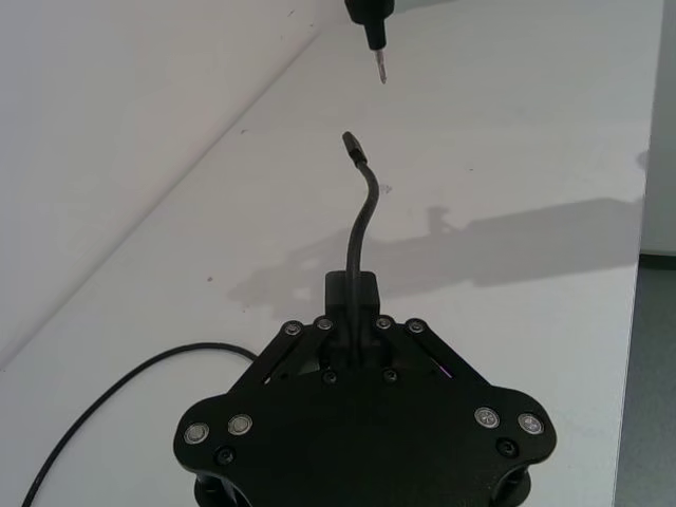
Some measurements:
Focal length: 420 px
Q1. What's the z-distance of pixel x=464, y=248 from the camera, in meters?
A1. Maybe 0.325 meters.

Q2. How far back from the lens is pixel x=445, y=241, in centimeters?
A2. Somewhere near 33.5 centimeters.

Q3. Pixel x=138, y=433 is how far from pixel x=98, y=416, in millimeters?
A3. Around 42 millimeters.

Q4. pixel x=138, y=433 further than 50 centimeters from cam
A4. No

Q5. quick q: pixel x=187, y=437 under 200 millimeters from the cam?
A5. Yes

